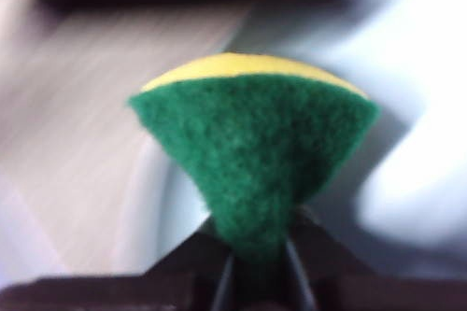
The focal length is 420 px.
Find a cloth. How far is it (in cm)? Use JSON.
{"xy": [257, 144], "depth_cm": 9.2}
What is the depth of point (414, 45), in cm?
17.6
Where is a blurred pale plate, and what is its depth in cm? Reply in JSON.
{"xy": [457, 77], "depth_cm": 16.8}
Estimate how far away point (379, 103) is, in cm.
17.7
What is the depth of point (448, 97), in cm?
16.8
